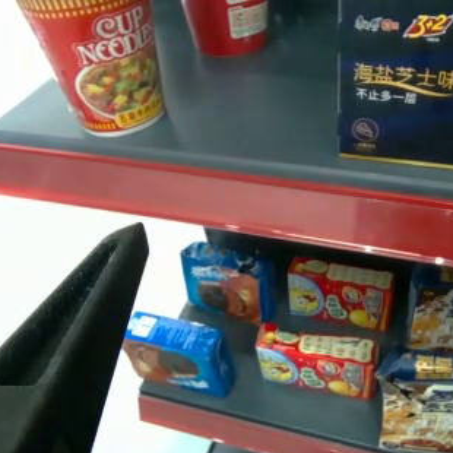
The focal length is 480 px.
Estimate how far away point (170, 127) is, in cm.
36.1
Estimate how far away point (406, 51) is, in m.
0.266
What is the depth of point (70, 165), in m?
0.366
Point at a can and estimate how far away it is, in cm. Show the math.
Position in the image: (95, 34)
Edge pixels: (53, 70), (156, 56)
Span in the image = √((156 − 53)² + (70 − 56)²) = 104 px
Physical span ≈ 6.9 cm
Depth = focal length × physical span ÷ span in the image = 480 × 6.9 ÷ 104 = 31.8 cm
